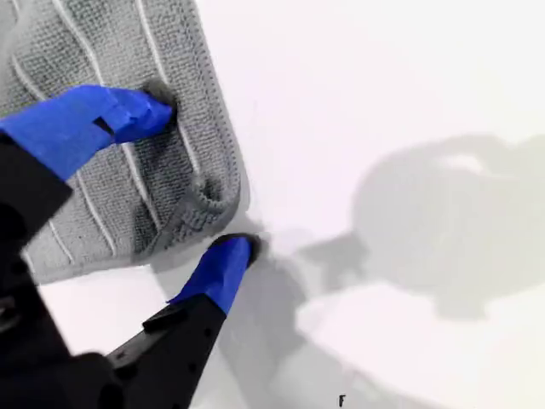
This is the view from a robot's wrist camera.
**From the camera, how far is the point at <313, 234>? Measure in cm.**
about 13.0 cm

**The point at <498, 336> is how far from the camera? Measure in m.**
about 0.126 m

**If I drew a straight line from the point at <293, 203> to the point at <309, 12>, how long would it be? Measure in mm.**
about 57 mm

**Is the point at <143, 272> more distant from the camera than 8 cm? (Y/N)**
Y

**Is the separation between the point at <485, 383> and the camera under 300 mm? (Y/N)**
Y

